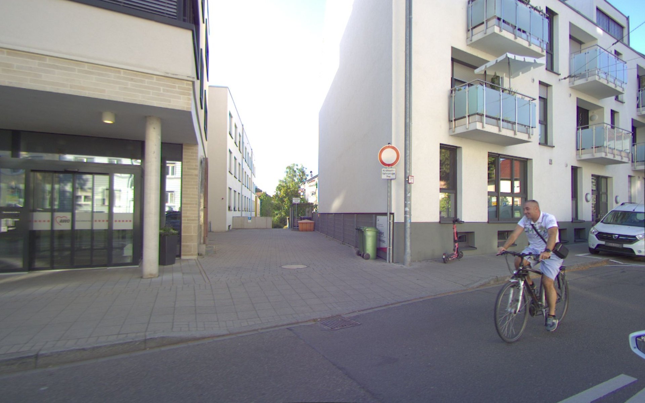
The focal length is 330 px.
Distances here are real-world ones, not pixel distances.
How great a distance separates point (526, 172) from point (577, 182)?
14.1 ft

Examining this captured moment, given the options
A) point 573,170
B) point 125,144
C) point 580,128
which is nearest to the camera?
point 125,144

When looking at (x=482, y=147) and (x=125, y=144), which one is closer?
(x=125, y=144)

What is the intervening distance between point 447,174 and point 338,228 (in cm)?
700

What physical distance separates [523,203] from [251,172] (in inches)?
1940

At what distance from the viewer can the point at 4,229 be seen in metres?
7.24

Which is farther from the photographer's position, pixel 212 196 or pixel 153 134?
pixel 212 196

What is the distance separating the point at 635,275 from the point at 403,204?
613 centimetres

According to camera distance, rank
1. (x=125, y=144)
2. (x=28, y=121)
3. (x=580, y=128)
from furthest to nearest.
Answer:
(x=580, y=128) > (x=125, y=144) > (x=28, y=121)

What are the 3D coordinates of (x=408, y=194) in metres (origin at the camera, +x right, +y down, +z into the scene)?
(2.34, -0.25, 9.29)

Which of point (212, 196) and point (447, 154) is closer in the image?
point (447, 154)

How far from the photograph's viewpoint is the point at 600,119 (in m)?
16.5

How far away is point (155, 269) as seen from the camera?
7023 millimetres

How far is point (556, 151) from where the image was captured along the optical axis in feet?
46.4

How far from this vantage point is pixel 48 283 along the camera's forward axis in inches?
301

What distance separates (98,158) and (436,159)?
10.6 meters

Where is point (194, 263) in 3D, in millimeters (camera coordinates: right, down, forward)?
(-3884, 1695, 9817)

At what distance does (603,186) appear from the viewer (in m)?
17.0

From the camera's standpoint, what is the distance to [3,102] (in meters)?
5.36

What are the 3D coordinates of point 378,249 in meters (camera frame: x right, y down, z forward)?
(1.59, 1.30, 9.90)

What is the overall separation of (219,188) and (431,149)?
62.8 feet

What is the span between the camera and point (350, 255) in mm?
12534

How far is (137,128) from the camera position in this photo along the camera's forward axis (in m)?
7.05
